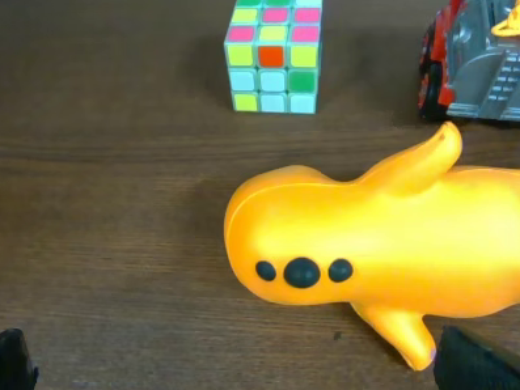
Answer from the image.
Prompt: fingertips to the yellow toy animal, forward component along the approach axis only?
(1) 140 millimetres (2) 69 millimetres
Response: 2

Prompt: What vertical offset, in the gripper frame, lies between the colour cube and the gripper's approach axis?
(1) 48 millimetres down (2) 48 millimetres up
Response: 2

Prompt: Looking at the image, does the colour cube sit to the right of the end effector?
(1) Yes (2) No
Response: 1

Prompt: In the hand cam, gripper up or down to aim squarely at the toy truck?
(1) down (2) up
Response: 2

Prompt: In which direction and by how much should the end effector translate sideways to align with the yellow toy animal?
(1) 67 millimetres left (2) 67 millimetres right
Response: 2

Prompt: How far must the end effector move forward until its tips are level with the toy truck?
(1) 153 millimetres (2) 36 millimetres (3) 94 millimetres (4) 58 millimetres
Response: 1

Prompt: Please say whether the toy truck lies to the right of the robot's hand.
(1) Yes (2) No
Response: 1

